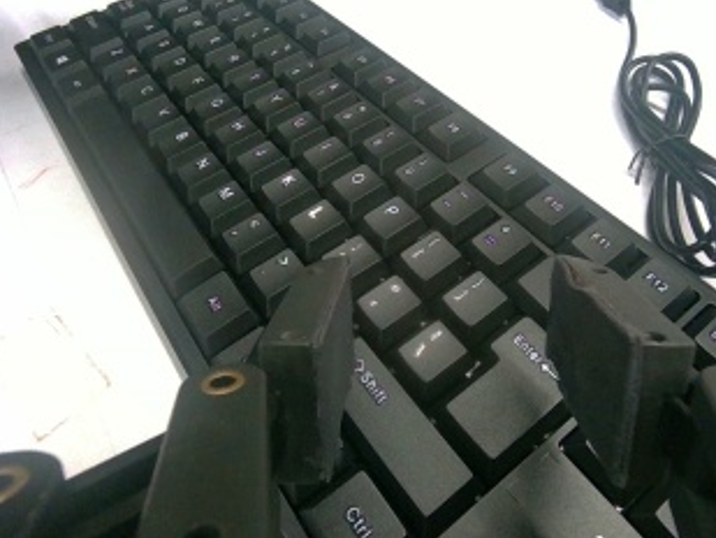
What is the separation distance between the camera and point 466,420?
0.117 meters

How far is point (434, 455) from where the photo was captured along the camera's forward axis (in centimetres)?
11.5

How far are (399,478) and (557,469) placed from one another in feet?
0.119

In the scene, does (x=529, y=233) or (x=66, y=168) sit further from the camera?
(x=66, y=168)

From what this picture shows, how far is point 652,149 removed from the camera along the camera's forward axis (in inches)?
7.03

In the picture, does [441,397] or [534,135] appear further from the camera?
[534,135]

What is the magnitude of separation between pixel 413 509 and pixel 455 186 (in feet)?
0.321

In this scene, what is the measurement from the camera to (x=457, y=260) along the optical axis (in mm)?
143

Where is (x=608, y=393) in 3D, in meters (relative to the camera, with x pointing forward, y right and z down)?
(0.073, 0.038, 0.019)

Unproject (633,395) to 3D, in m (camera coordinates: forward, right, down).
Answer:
(0.067, 0.039, 0.018)

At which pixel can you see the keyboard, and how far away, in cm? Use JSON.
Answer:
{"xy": [265, 140], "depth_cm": 18.6}

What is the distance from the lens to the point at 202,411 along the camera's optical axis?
0.219ft

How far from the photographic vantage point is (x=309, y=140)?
0.183 meters

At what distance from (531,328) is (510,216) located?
0.129 ft

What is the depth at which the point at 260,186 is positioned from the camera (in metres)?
0.175

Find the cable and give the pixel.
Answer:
(682, 165)

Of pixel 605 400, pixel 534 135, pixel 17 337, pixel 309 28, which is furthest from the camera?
pixel 309 28

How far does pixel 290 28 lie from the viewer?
23.2 cm

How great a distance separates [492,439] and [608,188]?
0.115m
